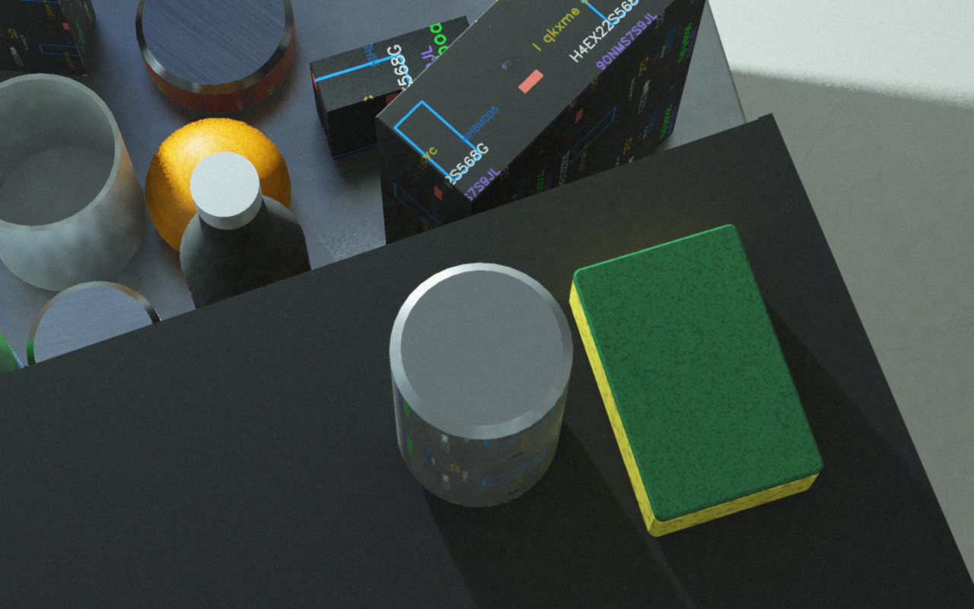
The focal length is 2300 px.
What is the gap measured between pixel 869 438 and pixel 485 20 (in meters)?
0.262

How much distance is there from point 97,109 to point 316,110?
5.42 inches

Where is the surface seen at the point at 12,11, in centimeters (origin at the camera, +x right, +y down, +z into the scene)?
(-24.4, -15.1, 118.3)

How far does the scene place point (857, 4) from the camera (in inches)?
86.02

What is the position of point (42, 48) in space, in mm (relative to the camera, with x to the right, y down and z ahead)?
(-238, -137, 1226)

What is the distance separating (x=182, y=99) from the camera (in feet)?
4.071

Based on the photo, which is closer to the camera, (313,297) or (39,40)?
(313,297)

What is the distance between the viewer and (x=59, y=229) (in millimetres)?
1134

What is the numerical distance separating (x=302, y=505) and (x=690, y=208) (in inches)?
8.09

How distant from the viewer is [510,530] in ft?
3.038

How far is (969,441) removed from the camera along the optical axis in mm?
2060

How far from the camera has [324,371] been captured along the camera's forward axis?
0.945m

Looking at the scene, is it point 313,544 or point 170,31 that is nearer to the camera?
point 313,544

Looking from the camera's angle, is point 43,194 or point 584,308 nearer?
point 584,308

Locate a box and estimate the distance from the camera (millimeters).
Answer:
(532,105), 1029 millimeters

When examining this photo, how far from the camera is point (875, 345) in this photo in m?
2.085

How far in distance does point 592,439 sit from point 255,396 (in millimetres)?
139

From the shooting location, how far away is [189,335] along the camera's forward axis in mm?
948
